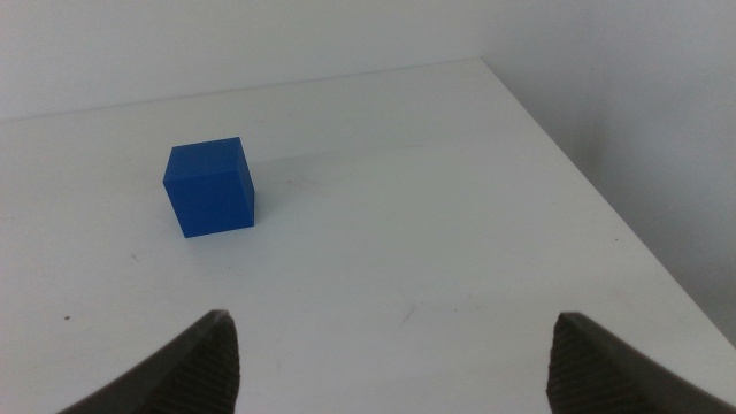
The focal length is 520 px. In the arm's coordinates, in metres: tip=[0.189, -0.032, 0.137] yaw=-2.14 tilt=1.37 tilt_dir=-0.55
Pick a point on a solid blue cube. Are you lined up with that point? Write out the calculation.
Solid blue cube: pixel (208, 183)
Where the gripper would land if it went straight down: below the image
Offset right in the image: about -0.124 m
Offset up in the image: about 0.231 m
Image right, in the arm's axes = (cos(yaw), sin(yaw)) = (cos(-2.14), sin(-2.14)) = (-0.539, -0.842)
Image up, in the arm's axes = (-sin(yaw), cos(yaw)) = (0.842, -0.539)
Move = offset right * image right + offset up * image up = -0.124 * (-0.539, -0.842) + 0.231 * (0.842, -0.539) = (0.261, -0.020) m
New position = tip + move = (0.189, -0.032) + (0.261, -0.020) = (0.450, -0.052) m
Length of the move = sqrt(0.261^2 + (-0.020)^2) = 0.262 m
Lined up (within 0.02 m)? 0.262 >= 0.02, so no
